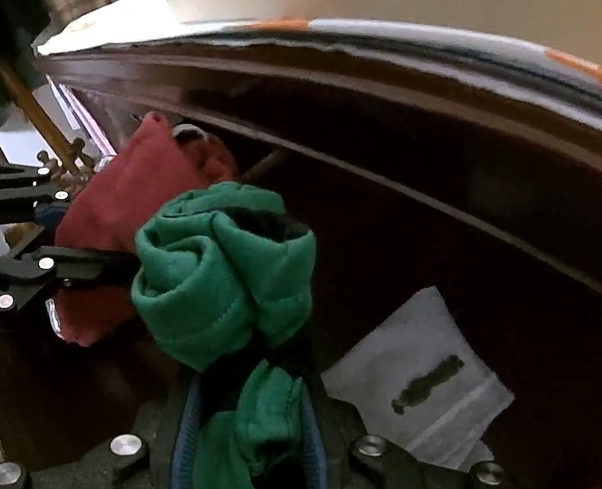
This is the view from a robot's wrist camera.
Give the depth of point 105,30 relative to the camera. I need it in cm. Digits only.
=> 27.5
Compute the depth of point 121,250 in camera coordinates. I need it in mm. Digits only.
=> 163
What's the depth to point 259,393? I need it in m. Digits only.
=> 0.097
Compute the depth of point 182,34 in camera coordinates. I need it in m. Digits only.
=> 0.165
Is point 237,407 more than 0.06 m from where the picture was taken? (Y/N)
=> Y
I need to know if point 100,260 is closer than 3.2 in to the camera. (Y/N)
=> N
